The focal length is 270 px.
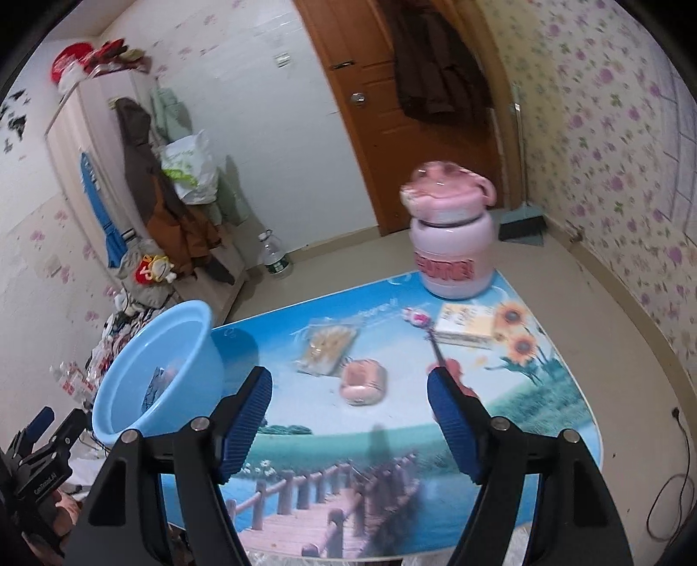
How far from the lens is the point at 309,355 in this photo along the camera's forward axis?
321mm

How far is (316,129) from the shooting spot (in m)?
1.27

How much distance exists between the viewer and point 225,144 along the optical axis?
128.2cm

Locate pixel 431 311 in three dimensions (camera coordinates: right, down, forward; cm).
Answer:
(10.1, 1.6, 31.7)

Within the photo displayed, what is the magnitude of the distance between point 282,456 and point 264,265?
1.71 metres

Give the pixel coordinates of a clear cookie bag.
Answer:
(325, 351)

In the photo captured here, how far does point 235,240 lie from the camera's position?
1.69m

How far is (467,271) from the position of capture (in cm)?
27.7

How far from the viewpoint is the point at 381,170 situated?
1421 millimetres

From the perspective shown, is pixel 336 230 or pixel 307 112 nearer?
pixel 307 112

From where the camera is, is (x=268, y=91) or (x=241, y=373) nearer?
(x=241, y=373)

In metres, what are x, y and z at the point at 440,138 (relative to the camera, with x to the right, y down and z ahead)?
(0.527, -0.927, 1.277)

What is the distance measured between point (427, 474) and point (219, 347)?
0.36m

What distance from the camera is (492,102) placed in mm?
1039

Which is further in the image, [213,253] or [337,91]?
[213,253]

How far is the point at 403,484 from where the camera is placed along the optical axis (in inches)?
6.69

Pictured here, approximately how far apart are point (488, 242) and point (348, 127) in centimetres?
134.4

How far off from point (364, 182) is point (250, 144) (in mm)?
729
